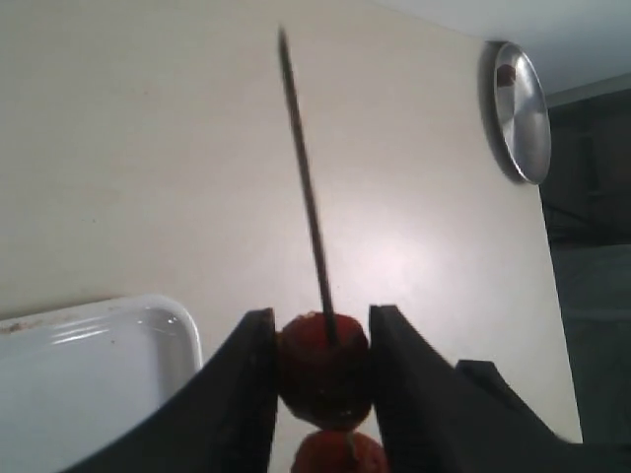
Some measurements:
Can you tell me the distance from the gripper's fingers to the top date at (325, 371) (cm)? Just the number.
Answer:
1.3
